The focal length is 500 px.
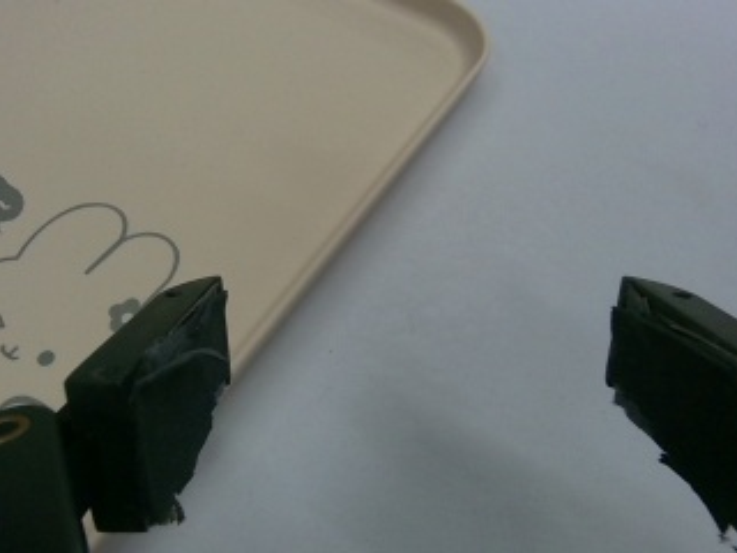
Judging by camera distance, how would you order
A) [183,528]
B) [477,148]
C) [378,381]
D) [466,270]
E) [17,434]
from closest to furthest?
1. [17,434]
2. [183,528]
3. [378,381]
4. [466,270]
5. [477,148]

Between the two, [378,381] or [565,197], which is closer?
[378,381]

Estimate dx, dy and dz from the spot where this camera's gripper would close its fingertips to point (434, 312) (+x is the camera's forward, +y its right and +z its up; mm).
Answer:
(48, 11, -5)

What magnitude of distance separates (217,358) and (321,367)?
0.061 m

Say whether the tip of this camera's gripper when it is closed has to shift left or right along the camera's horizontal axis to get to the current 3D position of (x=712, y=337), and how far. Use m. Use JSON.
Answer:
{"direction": "right", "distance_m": 0.040}

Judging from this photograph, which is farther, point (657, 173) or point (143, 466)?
point (657, 173)

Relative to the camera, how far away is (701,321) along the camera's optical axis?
2.93 inches

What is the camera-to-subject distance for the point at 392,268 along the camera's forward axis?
0.166 m

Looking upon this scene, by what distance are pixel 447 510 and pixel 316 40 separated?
190 mm

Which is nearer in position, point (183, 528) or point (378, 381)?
point (183, 528)

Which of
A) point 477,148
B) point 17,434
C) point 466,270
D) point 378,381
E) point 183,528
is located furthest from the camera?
point 477,148

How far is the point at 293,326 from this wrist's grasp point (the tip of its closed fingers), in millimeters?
54

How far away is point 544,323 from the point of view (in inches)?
6.33

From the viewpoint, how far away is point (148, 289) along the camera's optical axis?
0.514ft

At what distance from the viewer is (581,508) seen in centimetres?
13.5

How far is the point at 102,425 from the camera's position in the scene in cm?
6.6

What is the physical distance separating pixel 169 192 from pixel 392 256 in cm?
8.1

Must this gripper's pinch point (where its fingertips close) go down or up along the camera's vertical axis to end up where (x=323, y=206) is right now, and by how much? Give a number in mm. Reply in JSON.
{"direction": "up", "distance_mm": 31}

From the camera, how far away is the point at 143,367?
69 mm

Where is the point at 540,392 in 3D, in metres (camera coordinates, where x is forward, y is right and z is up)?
(0.150, 0.052, -0.035)

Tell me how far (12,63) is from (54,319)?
12.0cm

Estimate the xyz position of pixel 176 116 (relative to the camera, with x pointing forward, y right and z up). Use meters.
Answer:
(0.192, -0.073, 0.061)

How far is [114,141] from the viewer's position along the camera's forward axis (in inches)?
7.25

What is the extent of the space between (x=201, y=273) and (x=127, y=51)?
0.370 ft

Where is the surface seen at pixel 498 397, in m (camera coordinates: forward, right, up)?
(0.148, 0.039, -0.036)

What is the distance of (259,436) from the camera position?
0.454 feet

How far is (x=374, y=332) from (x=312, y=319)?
0.78 inches
